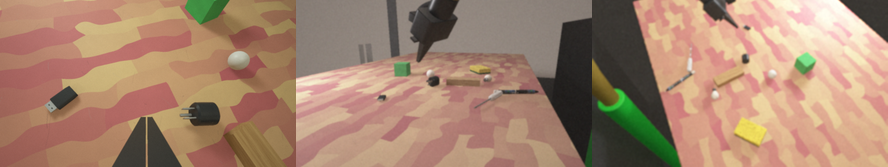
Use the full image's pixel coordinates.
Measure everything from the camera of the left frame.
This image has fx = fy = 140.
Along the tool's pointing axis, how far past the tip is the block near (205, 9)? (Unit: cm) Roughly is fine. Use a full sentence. Measured along the approach axis, the fingertips are short of the block near (205, 9) by 20 cm.
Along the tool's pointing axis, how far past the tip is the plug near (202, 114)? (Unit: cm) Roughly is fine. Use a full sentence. Measured along the approach axis, the fingertips are short of the plug near (202, 114) by 7 cm.
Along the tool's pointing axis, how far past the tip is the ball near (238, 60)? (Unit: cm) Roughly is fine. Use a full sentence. Measured along the approach axis, the fingertips are short of the ball near (238, 60) by 14 cm.
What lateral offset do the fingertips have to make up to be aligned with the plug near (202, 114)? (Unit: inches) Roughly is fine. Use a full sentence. The TCP must translate sideways to align with the plug near (202, 114), by 3 in right.
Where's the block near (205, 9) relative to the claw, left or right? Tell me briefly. Measured against the claw, the block near (205, 9) lies right.
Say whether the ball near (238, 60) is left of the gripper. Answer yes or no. No.
